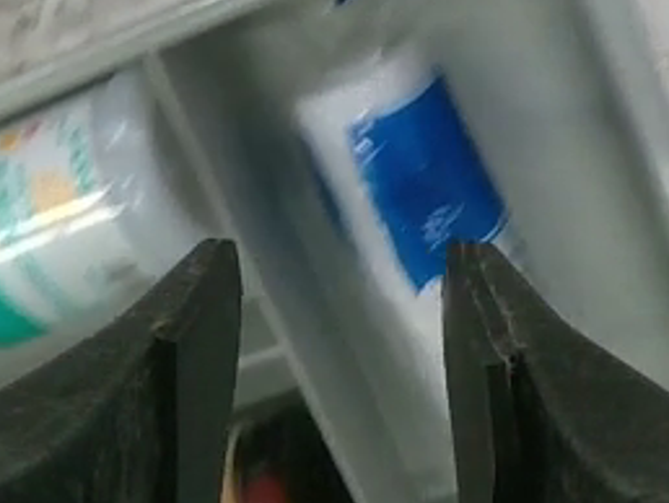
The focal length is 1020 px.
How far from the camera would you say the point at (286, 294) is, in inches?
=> Approx. 8.7 in.
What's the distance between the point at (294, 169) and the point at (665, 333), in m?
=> Approx. 0.094 m.
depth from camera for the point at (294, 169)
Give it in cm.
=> Approx. 23.4 cm.
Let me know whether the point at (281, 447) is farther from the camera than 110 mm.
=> Yes.
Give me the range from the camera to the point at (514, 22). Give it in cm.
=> Approx. 21.5 cm.
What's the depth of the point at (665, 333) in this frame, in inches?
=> Approx. 9.3 in.
